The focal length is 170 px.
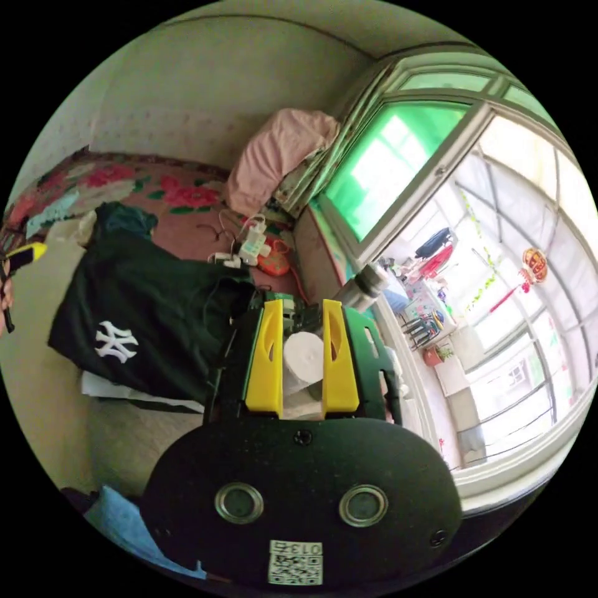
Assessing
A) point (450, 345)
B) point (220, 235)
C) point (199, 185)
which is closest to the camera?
point (220, 235)

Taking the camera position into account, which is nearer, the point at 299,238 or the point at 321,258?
the point at 321,258

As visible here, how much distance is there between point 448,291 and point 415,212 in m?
2.570

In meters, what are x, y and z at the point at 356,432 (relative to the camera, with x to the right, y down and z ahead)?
(0.018, 0.041, 0.044)

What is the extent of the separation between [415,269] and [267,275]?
294.2 cm

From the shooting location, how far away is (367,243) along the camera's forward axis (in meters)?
1.117

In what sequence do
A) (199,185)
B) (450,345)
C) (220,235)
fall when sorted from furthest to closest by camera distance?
(450,345) > (199,185) > (220,235)

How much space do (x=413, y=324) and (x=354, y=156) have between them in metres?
3.024

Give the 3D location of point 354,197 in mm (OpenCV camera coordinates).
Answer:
(465, -909, 1294)

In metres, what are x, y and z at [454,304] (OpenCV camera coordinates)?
(2.928, 0.034, 2.527)

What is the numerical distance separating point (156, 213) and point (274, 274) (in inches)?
33.57

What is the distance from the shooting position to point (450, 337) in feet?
9.619

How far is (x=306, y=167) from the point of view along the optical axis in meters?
1.163

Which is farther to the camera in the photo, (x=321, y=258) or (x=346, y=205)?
(x=346, y=205)

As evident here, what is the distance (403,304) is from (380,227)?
2.240m

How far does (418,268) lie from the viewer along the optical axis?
271.9 cm

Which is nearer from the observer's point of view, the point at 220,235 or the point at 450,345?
the point at 220,235

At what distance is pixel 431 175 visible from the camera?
0.764 metres

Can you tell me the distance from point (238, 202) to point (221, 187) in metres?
0.437

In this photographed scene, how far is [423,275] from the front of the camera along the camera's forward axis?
2.721 metres

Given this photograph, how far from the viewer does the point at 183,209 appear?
0.900m

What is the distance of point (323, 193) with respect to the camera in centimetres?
146.4

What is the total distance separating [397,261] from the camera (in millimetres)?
2870
